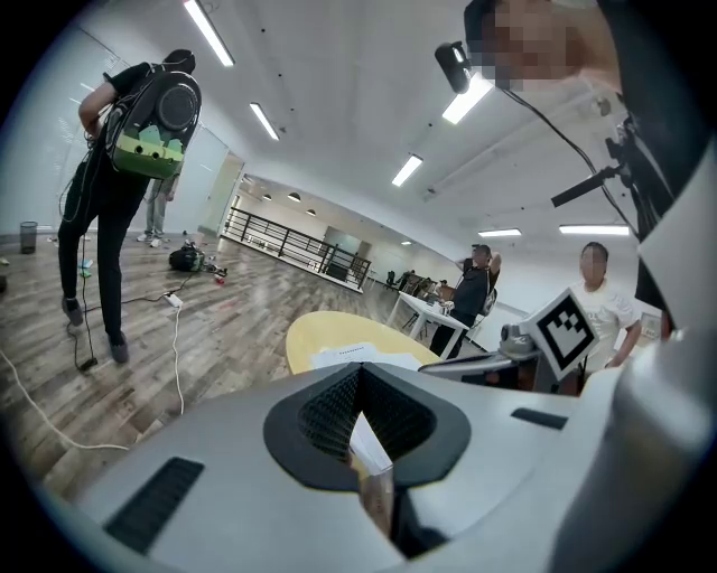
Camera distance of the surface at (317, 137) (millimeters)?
Maybe 3635 mm.
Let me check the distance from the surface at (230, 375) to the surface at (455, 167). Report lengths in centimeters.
The distance is about 464.3 cm.
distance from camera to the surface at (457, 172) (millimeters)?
About 2866 mm.
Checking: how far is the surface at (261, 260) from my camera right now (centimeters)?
Maybe 383.9 cm.
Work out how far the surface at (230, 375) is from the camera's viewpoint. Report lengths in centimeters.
84.4 cm, roughly.
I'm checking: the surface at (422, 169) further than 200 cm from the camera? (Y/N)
Y
